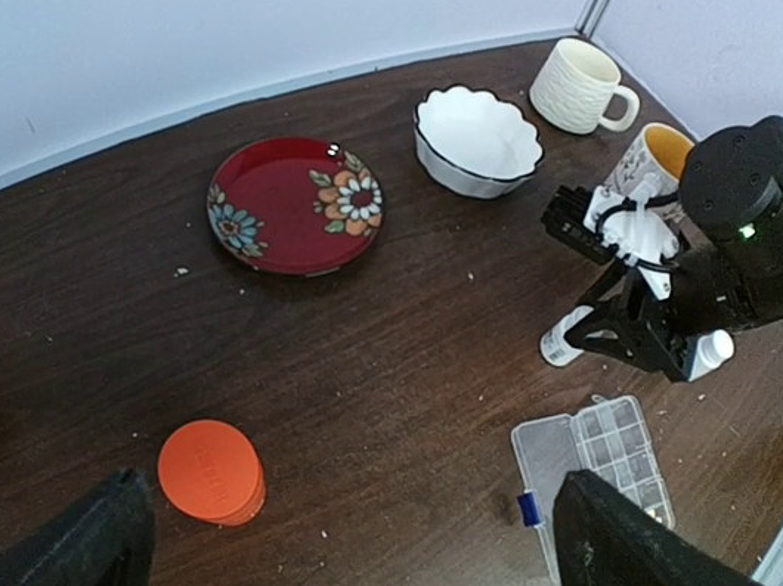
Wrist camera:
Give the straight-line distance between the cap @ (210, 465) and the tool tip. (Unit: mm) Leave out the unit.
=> 161
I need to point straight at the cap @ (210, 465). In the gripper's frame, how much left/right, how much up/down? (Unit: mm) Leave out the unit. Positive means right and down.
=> [-72, 105]
